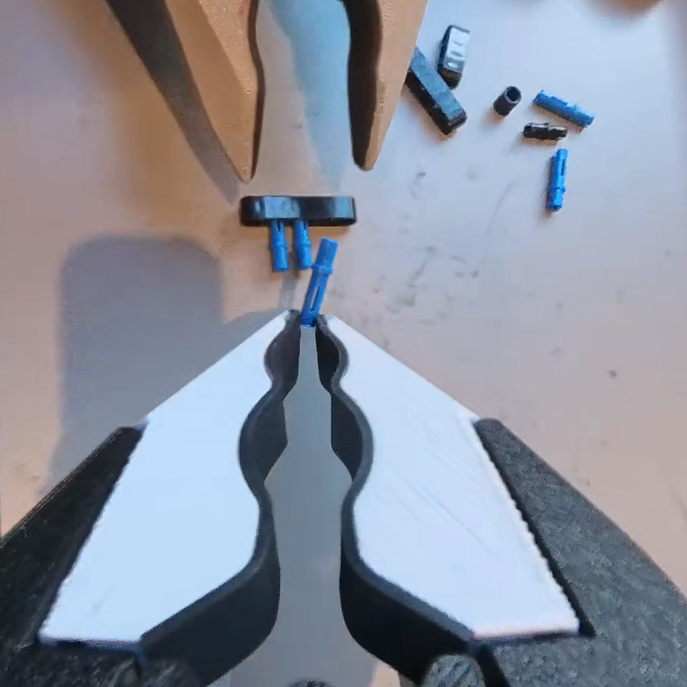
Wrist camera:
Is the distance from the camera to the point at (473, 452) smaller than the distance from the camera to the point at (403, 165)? yes
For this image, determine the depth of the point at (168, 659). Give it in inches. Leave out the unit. 2.3
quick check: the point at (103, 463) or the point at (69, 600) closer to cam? point at (69, 600)
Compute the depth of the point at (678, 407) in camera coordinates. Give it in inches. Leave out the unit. 8.5
